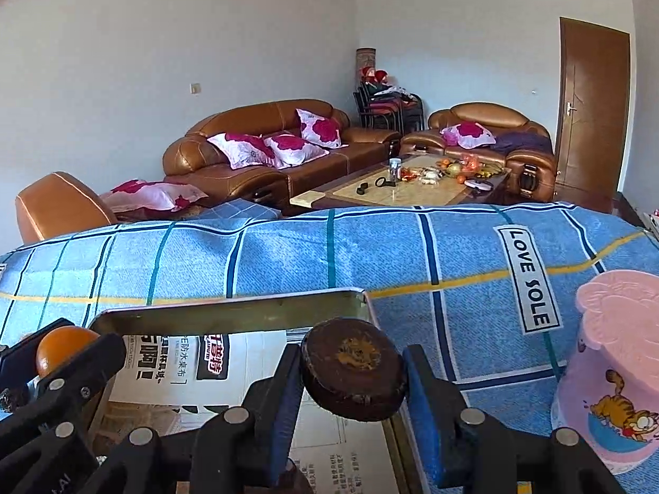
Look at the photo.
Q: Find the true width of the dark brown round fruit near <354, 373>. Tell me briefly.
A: In reality, the dark brown round fruit near <354, 373> is 3.5cm wide.
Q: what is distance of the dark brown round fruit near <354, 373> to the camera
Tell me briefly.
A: The dark brown round fruit near <354, 373> is at a depth of 10.5cm.
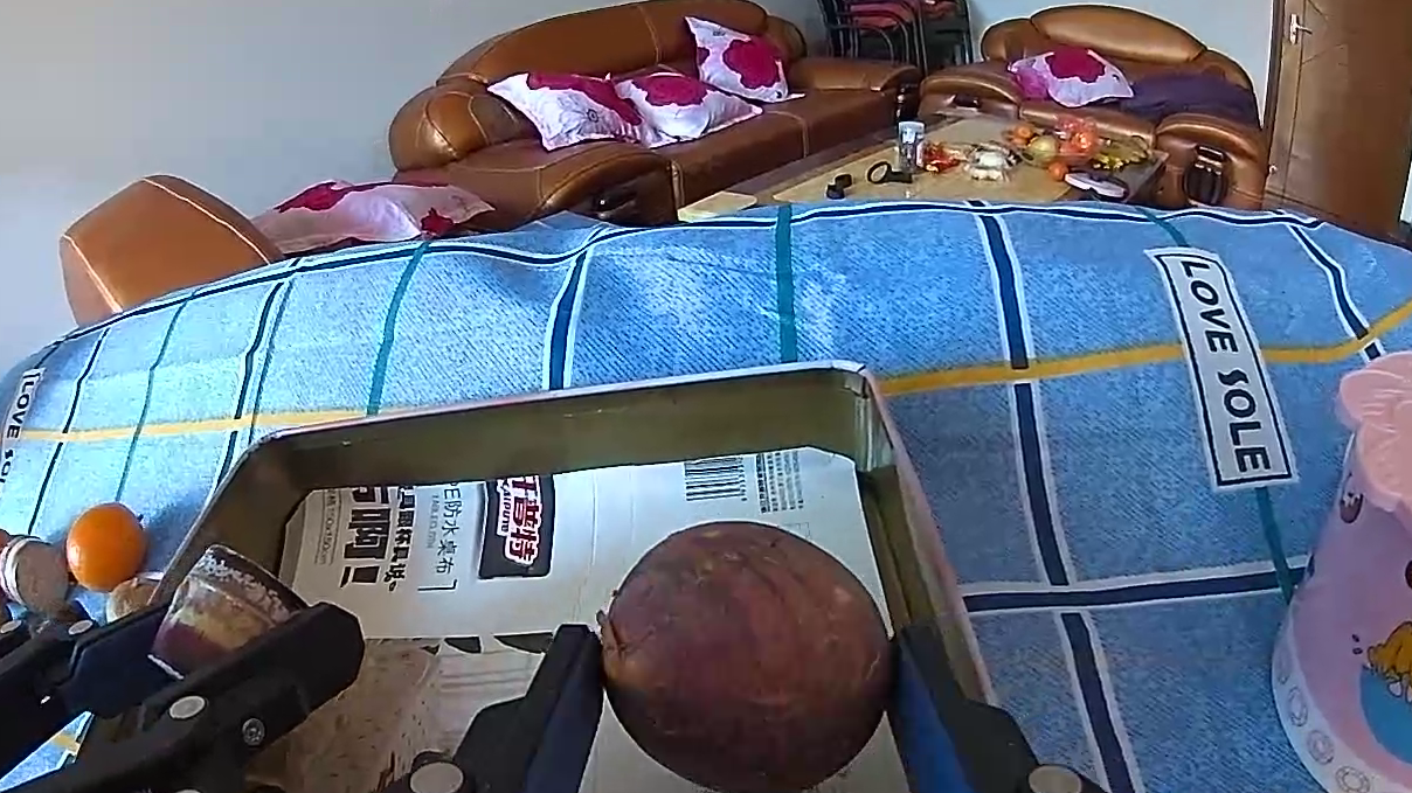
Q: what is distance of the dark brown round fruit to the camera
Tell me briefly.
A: The dark brown round fruit is at a depth of 10.1cm.
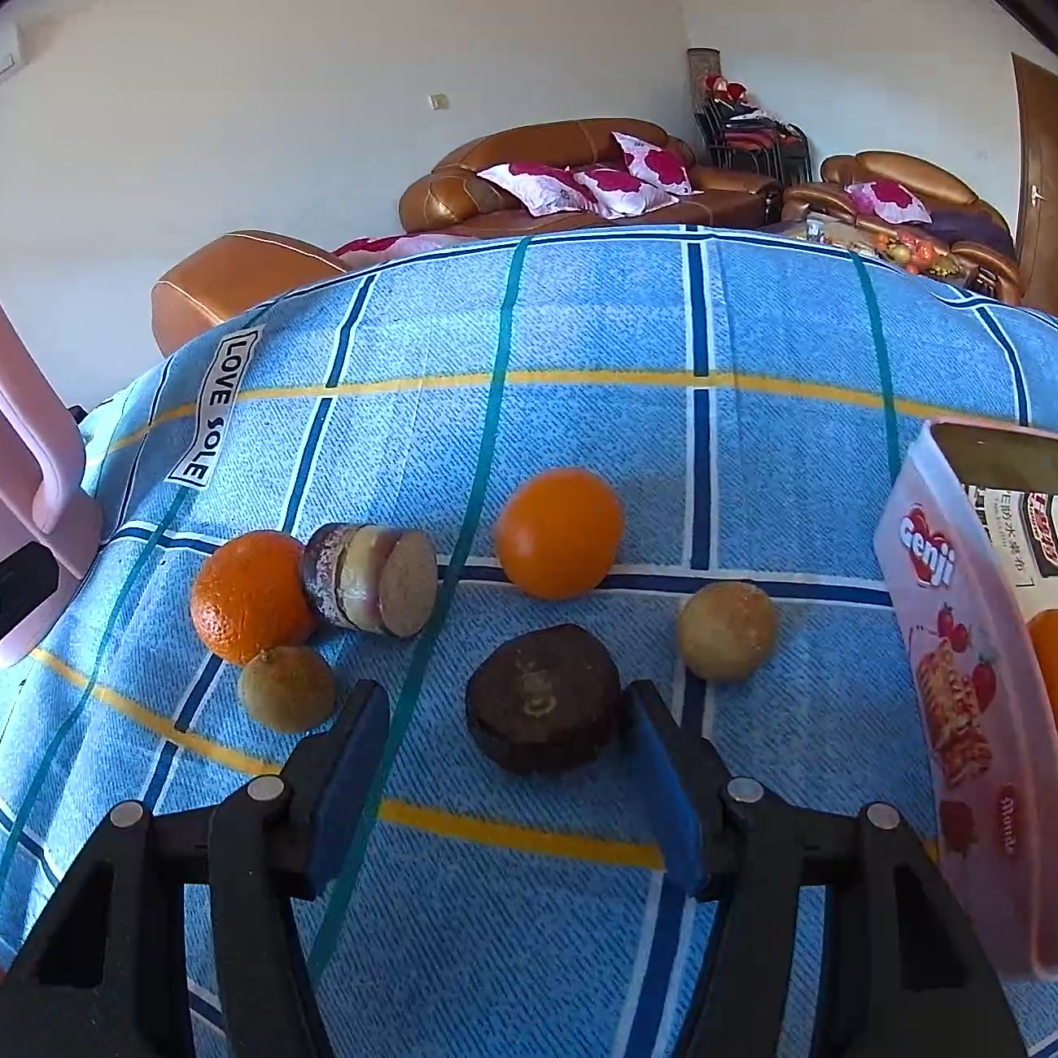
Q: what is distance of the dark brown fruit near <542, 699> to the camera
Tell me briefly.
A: The dark brown fruit near <542, 699> is at a depth of 10.7cm.
